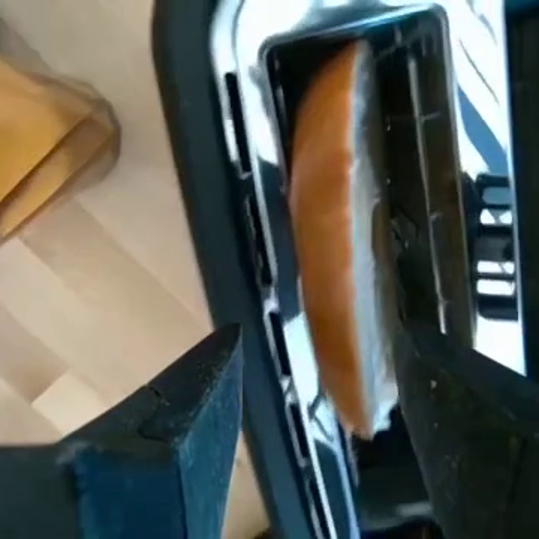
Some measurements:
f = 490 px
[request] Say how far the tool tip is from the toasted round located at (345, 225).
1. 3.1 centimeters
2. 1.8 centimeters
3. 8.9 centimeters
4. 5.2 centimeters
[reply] 1
